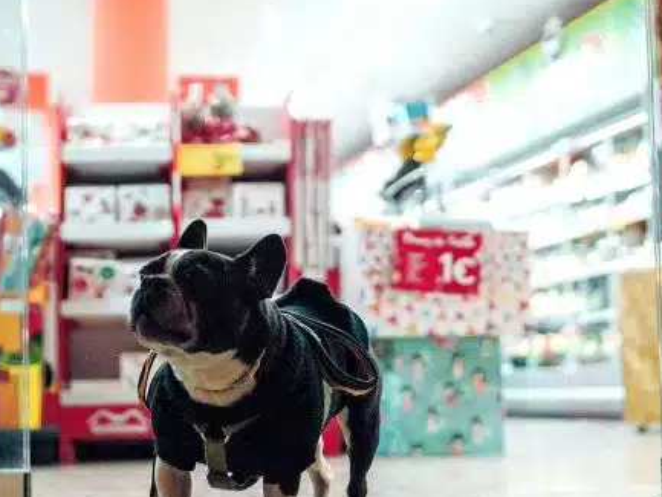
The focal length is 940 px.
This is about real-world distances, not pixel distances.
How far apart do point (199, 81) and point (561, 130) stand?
4.59m

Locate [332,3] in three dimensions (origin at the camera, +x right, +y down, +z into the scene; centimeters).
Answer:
(1, -209, 822)

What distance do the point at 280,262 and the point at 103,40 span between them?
187 inches

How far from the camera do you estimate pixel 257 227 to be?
4392 mm

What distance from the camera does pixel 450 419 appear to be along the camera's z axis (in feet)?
14.3

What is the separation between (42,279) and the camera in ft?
14.6

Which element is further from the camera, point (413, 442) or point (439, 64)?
point (439, 64)

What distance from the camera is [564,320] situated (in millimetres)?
8652

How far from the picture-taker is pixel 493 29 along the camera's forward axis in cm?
865

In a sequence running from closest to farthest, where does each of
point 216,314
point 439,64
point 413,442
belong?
point 216,314 < point 413,442 < point 439,64

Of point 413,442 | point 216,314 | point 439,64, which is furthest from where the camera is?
point 439,64

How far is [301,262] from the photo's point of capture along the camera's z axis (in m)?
4.47

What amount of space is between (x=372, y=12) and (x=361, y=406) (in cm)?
678

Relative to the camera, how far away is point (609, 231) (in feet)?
26.7

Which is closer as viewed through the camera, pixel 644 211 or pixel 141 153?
pixel 141 153

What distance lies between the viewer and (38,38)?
8841 mm

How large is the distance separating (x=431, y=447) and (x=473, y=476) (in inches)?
33.9

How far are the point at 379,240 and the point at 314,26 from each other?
194 inches

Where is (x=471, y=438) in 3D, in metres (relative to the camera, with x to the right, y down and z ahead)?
(0.66, 0.88, 4.37)

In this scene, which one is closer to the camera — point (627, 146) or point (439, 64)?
point (627, 146)

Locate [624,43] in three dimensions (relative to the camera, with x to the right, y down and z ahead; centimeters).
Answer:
(224, -156, 746)

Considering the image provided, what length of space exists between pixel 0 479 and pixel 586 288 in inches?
263

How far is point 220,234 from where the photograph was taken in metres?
4.43
